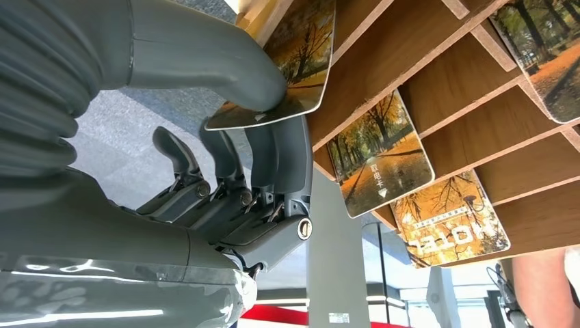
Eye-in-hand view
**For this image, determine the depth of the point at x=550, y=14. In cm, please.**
Its depth is about 8.3 cm.

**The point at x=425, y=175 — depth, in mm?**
About 119 mm from the camera.

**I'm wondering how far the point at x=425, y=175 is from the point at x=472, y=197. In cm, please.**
I'd say 3.7 cm.

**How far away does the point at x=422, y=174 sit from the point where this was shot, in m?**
I'd estimate 0.120 m.

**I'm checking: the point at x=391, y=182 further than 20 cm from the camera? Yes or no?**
No

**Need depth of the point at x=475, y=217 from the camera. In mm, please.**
Somewhere near 136 mm.

